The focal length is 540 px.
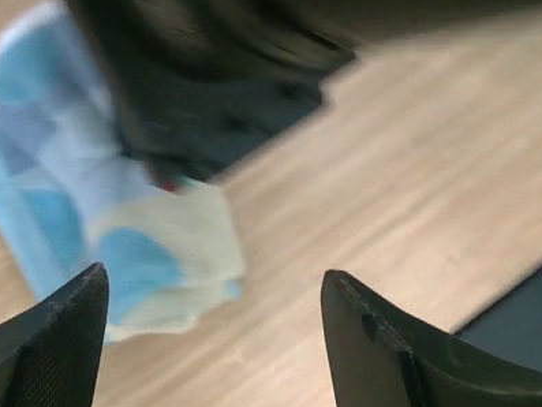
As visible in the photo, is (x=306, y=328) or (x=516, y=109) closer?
(x=306, y=328)

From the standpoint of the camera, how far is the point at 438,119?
29.5 centimetres

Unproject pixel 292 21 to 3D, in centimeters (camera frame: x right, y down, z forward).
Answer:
(0.3, -2.9, 8.7)

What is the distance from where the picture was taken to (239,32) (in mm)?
97

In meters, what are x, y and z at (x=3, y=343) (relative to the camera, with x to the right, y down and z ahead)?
(-0.046, 0.024, 0.088)

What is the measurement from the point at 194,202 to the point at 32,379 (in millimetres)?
147

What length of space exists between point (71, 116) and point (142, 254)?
0.063 meters

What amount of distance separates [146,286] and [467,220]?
174mm

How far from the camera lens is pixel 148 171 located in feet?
0.452

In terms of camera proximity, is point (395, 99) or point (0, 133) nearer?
point (0, 133)

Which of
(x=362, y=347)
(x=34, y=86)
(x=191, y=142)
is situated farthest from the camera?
(x=34, y=86)

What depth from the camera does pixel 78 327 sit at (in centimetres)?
11.4

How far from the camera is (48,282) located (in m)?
0.250

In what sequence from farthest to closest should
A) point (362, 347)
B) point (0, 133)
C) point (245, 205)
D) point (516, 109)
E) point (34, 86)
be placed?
point (516, 109)
point (245, 205)
point (0, 133)
point (34, 86)
point (362, 347)

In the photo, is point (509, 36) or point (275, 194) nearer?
point (275, 194)

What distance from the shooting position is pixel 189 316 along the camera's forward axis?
25.1 cm

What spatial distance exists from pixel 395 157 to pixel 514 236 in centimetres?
7.8

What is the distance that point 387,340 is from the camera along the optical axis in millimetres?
95

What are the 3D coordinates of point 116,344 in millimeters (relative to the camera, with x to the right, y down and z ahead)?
(-76, 70, 257)

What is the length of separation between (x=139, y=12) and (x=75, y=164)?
4.74 inches

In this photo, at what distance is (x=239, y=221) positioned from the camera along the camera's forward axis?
273 millimetres

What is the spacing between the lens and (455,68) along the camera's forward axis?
0.299 metres

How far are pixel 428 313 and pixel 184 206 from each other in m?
0.144
